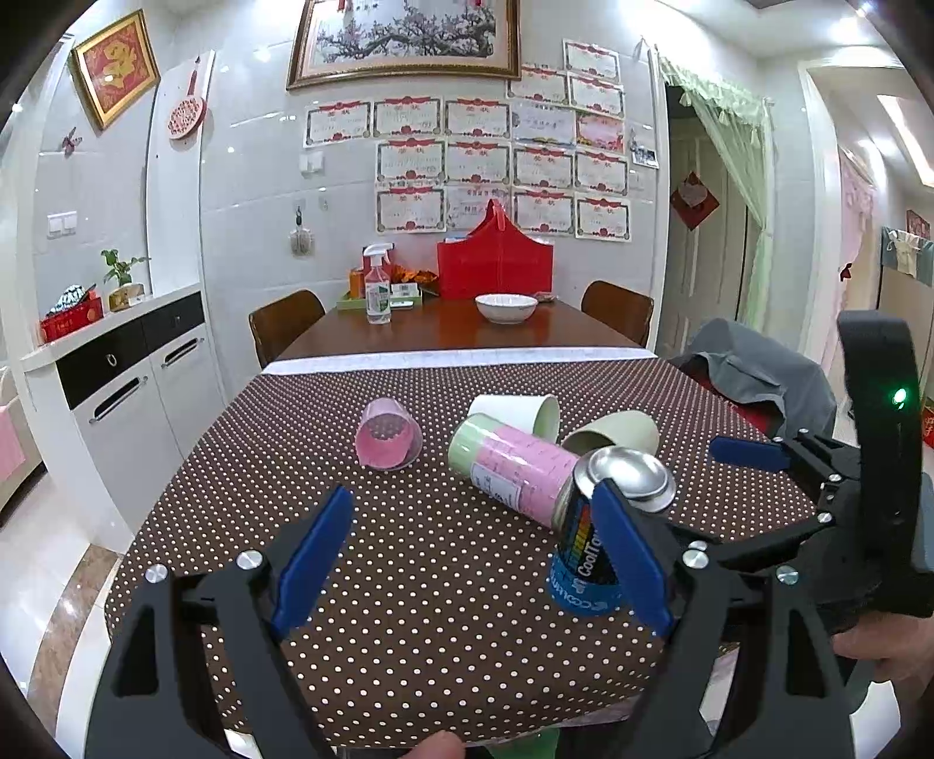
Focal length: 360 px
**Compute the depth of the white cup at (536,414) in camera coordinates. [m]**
0.361

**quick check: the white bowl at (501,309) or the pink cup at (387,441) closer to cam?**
pink cup

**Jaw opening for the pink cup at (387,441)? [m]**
0.069

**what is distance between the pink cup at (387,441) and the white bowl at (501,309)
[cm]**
61.3

